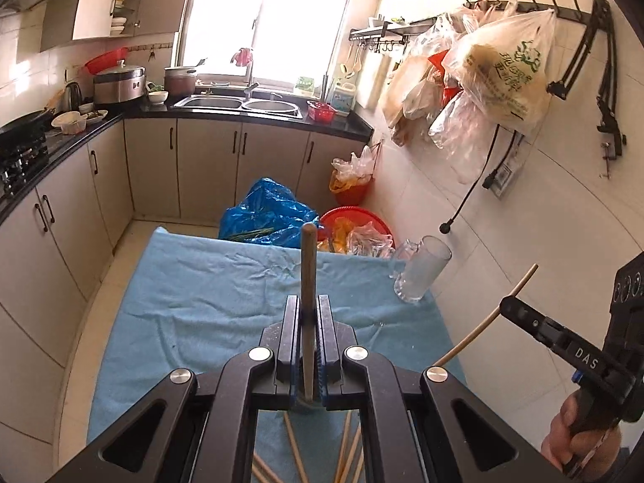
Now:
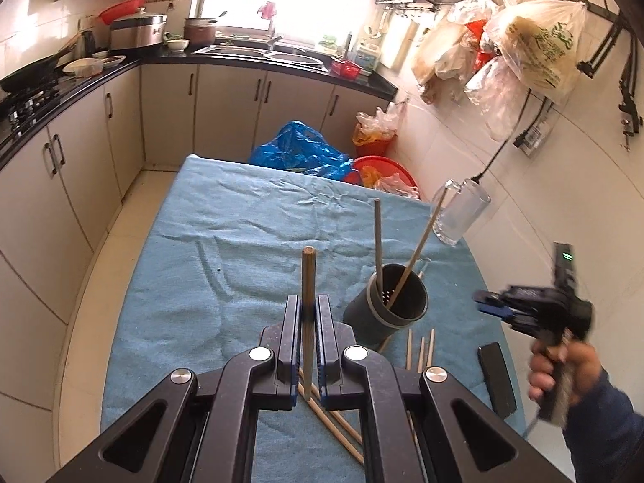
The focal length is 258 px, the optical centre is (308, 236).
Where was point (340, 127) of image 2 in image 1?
[318, 175]
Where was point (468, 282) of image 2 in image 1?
[429, 342]
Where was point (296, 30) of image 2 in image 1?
[274, 74]
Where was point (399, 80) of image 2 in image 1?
[375, 120]
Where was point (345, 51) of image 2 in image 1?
[322, 92]
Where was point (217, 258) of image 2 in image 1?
[173, 335]
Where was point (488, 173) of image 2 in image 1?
[459, 218]
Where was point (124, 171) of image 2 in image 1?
[114, 223]
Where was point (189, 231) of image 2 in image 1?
[151, 309]
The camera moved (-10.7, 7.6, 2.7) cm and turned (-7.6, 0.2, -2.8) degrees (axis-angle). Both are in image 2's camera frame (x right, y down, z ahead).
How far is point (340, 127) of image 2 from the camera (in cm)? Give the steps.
Match in image 1: (318, 175)
Lens distortion: too large to triangulate
Depth by eye ≈ 140.4 cm
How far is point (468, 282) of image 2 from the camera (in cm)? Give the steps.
Match in image 1: (429, 342)
Lens distortion: too large to triangulate
Depth by eye ≈ 49.9 cm
